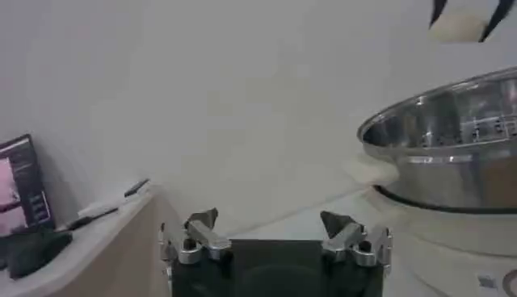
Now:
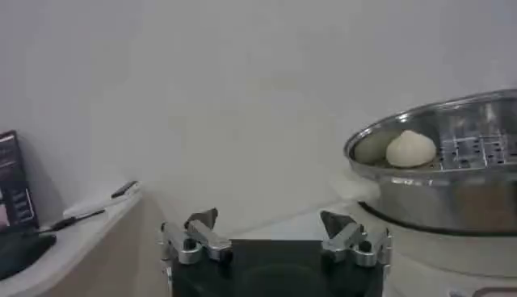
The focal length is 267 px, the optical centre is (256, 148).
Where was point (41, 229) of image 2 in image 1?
[57, 229]
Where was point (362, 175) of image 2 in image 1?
[378, 158]
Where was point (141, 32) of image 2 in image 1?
[147, 30]
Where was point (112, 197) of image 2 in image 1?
[125, 196]
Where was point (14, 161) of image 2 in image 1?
[31, 164]
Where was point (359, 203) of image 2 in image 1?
[376, 188]
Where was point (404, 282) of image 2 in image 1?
[427, 268]
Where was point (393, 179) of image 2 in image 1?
[411, 159]
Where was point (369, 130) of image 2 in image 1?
[383, 115]
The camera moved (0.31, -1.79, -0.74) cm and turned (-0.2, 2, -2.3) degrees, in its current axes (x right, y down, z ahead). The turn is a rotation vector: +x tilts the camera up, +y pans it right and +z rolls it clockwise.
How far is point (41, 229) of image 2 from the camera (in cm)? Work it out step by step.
Match in image 1: (57, 229)
Lens distortion: small
Corrected for the turn = (57, 229) rotated by (0.2, -2, 2.3) degrees = (39, 222)
Disparity in y = 222 − 229 = -7 px, too small to triangulate
Estimated depth ≈ 60.1 cm
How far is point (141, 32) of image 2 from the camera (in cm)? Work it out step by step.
Match in image 1: (147, 30)
Lens distortion: small
Corrected for the turn = (147, 30) rotated by (0.2, -2, 2.3) degrees = (141, 23)
Disparity in y = 23 − 32 = -9 px, too small to triangulate
Estimated depth ≈ 61.8 cm
